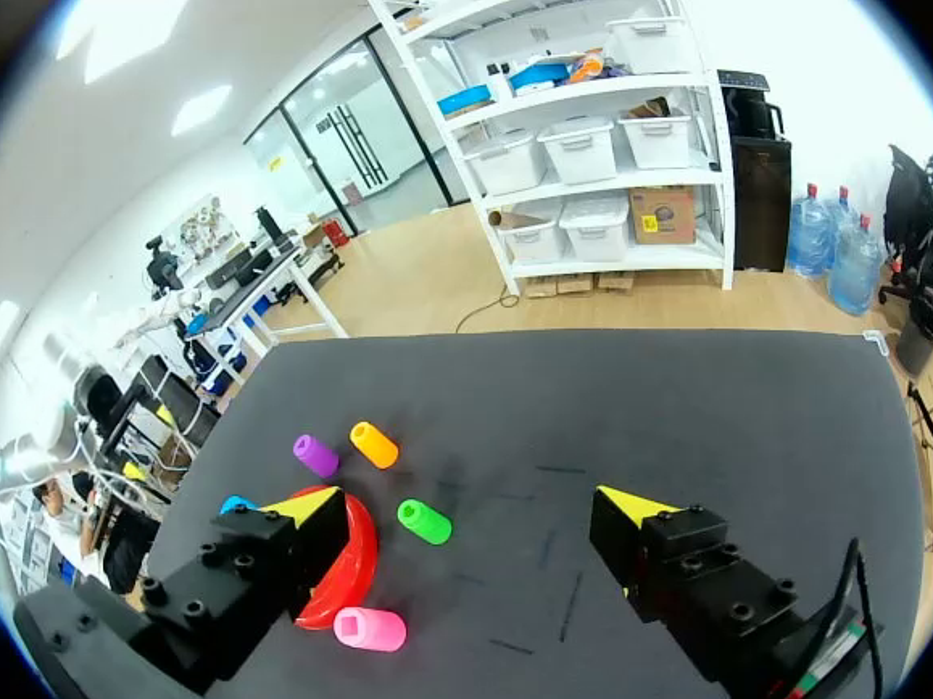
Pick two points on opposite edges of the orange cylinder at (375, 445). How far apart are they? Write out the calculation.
Actual size ≈ 5.9 cm
Opposite edges: (355, 425), (393, 463)
Size in the image = sqrt((393 - 355)^2 + (463 - 425)^2) = 54 px
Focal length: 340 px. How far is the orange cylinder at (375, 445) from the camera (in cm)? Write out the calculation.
Distance from the camera = focal length * actual size / size in the image = 340 * 5.9 / 54 = 37.1 cm
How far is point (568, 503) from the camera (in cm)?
26.6
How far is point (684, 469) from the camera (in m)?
0.241
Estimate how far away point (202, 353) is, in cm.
238.5
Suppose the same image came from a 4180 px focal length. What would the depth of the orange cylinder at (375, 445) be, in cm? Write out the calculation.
Distance from the camera = focal length * actual size / size in the image = 4180 * 5.9 / 54 = 456.7 cm
